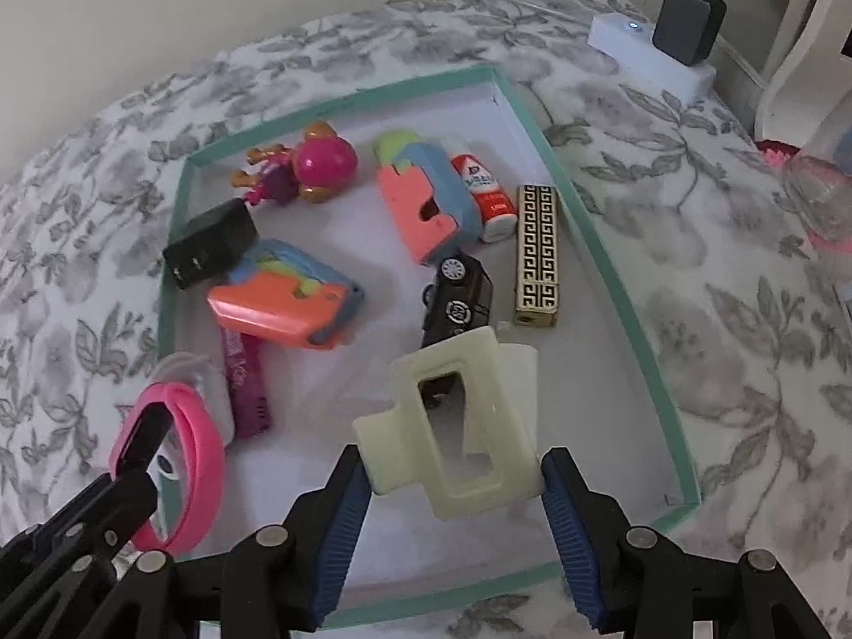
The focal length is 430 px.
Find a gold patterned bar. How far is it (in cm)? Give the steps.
Position in the image: (536, 253)
Edge pixels: (516, 255), (558, 256)
Apparent span = sqrt((558 - 516)^2 + (256 - 255)^2) = 42 px
Real span ≈ 2.1 cm
Depth = focal length * real span / apparent span = 430 * 2.1 / 42 = 21.5 cm
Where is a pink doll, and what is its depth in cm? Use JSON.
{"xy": [306, 167], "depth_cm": 21.9}
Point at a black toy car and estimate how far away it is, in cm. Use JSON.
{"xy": [458, 295], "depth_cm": 17.9}
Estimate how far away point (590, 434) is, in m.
0.18
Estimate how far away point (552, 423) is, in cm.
18.7
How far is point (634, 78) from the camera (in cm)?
28.5
